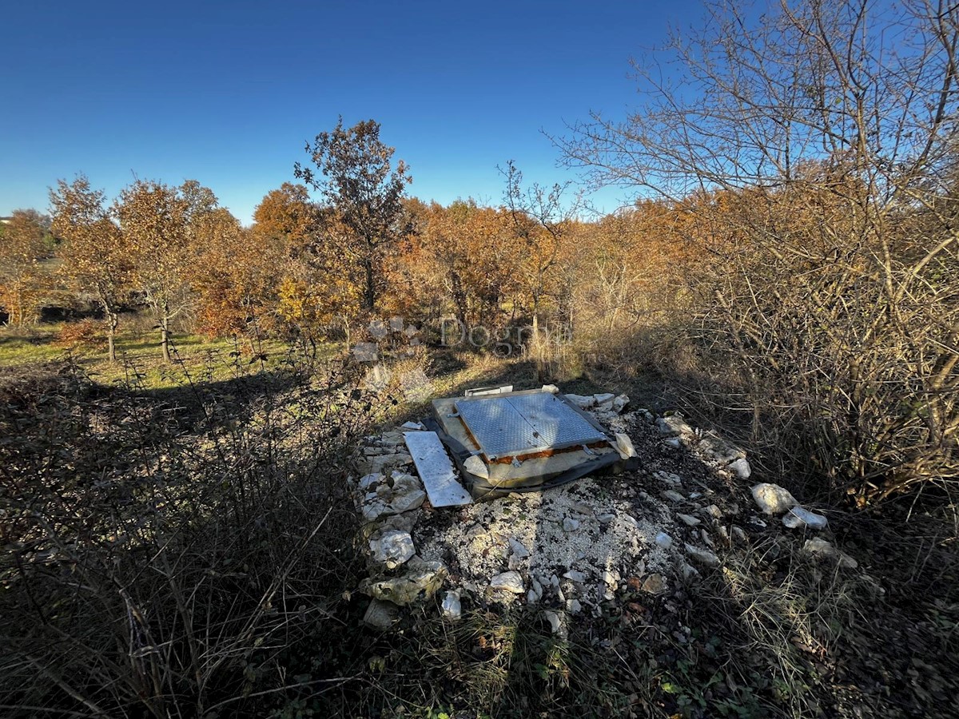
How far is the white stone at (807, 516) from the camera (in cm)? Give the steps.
Endpoints: (782, 518), (827, 520)
Physical size ≈ 29.5 cm
Apparent size = sqrt((827 - 782)^2 + (520 - 518)^2) = 45 px
Focal length ≈ 370 px
Distance = focal length * physical size / apparent size = 370 * 29.5 / 45 = 242.6 cm
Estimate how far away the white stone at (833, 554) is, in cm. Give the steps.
Endpoints: (804, 542), (857, 563)
Physical size ≈ 33.3 cm
Apparent size = sqrt((857 - 804)^2 + (563 - 542)^2) = 57 px
Distance = focal length * physical size / apparent size = 370 * 33.3 / 57 = 216.2 cm
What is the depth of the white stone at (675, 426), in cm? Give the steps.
Endpoints: (656, 425), (689, 425)
Physical size ≈ 31.6 cm
Apparent size = 689 - 656 = 33 px
Distance = focal length * physical size / apparent size = 370 * 31.6 / 33 = 354.3 cm
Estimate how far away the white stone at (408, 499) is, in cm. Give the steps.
Endpoints: (390, 506), (425, 495)
Physical size ≈ 24.7 cm
Apparent size = sqrt((425 - 390)^2 + (506 - 495)^2) = 37 px
Distance = focal length * physical size / apparent size = 370 * 24.7 / 37 = 247.0 cm
